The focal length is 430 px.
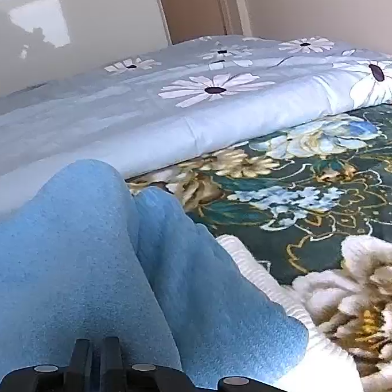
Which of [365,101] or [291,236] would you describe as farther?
[365,101]

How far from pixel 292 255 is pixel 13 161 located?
47.9cm

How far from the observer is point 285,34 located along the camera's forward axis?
2.981 metres

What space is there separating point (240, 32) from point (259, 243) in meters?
3.331

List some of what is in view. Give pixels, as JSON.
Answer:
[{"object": "blue garment", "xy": [46, 273]}, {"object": "white ribbed cuff", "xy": [304, 314]}]

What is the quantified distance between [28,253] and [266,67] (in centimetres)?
75.6

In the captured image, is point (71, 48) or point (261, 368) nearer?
point (261, 368)

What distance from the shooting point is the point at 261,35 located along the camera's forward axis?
328.5cm

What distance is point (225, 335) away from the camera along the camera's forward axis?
5.95 inches

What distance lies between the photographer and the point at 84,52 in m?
1.882

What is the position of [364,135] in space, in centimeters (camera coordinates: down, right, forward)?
(-9.1, 24.9, 58.9)

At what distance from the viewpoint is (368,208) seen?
43.0 cm

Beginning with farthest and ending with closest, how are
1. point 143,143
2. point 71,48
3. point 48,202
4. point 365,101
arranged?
point 71,48
point 365,101
point 143,143
point 48,202

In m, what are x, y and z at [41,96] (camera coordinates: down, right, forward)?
(-0.307, -0.447, 1.194)

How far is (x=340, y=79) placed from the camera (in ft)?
2.230

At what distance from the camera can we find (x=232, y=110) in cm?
64.3

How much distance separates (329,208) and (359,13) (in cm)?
216.4

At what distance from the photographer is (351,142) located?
0.576 metres
